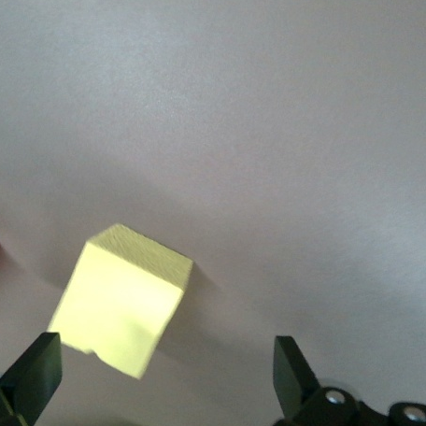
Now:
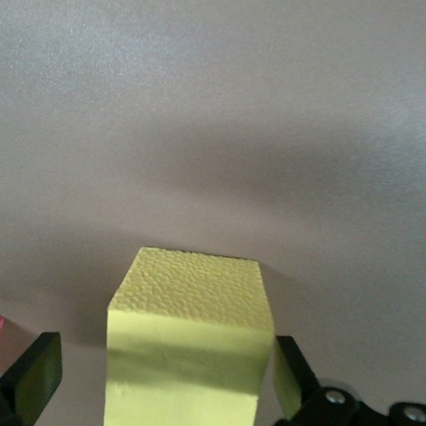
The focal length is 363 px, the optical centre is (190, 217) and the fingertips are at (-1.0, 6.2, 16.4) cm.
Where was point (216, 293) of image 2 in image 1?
[156, 263]
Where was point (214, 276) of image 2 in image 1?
[159, 255]
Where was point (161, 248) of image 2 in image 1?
[130, 228]
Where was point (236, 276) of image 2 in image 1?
[173, 261]
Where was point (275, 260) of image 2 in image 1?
[205, 263]
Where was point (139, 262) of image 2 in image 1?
[114, 229]
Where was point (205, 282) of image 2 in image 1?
[152, 255]
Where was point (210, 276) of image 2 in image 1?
[157, 254]
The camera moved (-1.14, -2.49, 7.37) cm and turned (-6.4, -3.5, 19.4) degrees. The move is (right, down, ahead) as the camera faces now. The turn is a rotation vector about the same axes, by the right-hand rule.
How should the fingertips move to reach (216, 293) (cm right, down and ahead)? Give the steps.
Match in image 1: (156, 263)
Lens distortion: small
Corrected for the turn = (156, 263) rotated by (6.4, 3.5, -19.4) degrees = (188, 228)
Disparity in y = 228 − 293 = -65 px
Pixels from centre = 228 − 217 = 11 px
Depth = (focal length × move down − pixels from centre × move ahead) / disparity = (363 × (-2.49) − 11 × 7.37) / (-65) = (-903.87 − 81.07) / (-65) = -984.94 / (-65) = 15.2 cm
Right of the camera = (x − centre x) × depth / focal length = (216 − 190) × 15.2 / 363 = 1.1 cm
Down from the camera = (y − centre y) × depth / focal length = (293 − 217) × 15.2 / 363 = 3.2 cm
From the fingertips = (right, down, depth) − fingertips = (1.1, 3.2, 15.2) − (-1.0, 6.2, 16.4) = (2.1, -3.0, -1.2) cm
Between the fingers? no
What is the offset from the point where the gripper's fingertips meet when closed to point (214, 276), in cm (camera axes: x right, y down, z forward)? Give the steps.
Match in image 1: (159, 255)
Lens distortion: small
Corrected for the turn = (159, 255) rotated by (6.4, 3.5, -19.4) degrees = (188, 219)
Disparity in y = 219 − 276 = -57 px
Pixels from centre = 219 − 217 = 2 px
Depth = (focal length × move down − pixels from centre × move ahead) / disparity = (363 × (-2.49) − 2 × 7.37) / (-57) = (-903.87 − 14.74) / (-57) = -918.61 / (-57) = 16.1 cm
Right of the camera = (x − centre x) × depth / focal length = (214 − 190) × 16.1 / 363 = 1.1 cm
Down from the camera = (y − centre y) × depth / focal length = (276 − 217) × 16.1 / 363 = 2.6 cm
From the fingertips = (right, down, depth) − fingertips = (1.1, 2.6, 16.1) − (-1.0, 6.2, 16.4) = (2.1, -3.6, -0.3) cm
Between the fingers? no
